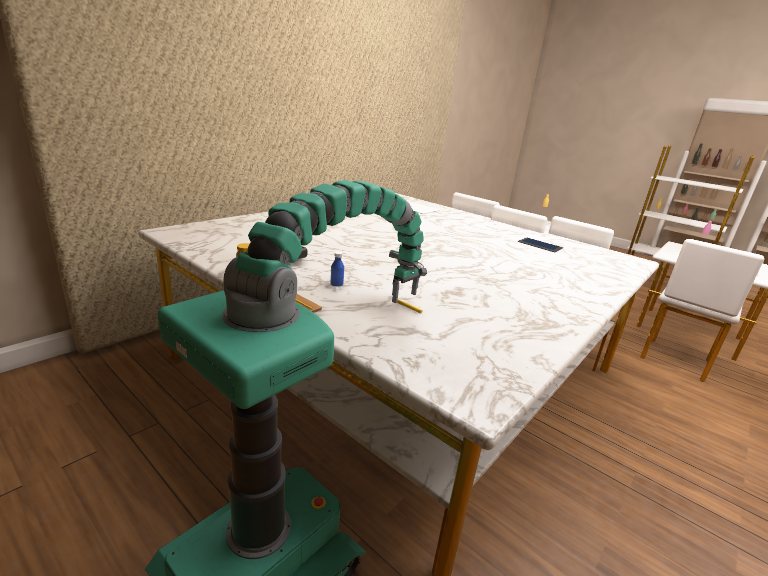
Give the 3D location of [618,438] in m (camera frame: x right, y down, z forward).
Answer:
(1.231, 0.790, 2.258)

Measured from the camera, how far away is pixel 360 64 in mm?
3297

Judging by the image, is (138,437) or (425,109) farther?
(425,109)

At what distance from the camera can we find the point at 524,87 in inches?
227.54

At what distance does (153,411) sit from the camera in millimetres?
2126

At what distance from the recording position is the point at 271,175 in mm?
3025

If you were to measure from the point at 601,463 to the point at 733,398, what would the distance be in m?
1.301

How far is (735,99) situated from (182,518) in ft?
19.912

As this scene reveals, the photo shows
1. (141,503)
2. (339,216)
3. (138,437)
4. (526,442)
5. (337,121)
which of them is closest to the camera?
(339,216)

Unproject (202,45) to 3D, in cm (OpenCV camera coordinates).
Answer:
(-101.5, -135.6, 240.6)

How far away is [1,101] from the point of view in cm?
200.7

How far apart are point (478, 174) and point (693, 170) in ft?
7.927

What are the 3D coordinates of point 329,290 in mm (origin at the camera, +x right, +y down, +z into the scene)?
(-222, 10, 1755)

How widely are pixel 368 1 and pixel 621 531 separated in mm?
3568

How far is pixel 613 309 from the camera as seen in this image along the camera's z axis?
185.0 cm

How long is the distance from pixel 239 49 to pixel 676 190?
500.2cm

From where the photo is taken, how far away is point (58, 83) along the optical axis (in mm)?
1993

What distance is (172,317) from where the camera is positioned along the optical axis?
102.3 cm

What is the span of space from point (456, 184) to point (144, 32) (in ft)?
12.320

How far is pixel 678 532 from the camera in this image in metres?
1.768

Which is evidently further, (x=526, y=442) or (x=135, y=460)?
(x=526, y=442)

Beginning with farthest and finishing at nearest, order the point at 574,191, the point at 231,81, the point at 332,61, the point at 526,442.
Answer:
the point at 574,191
the point at 332,61
the point at 231,81
the point at 526,442

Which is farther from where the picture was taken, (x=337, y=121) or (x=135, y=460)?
(x=337, y=121)
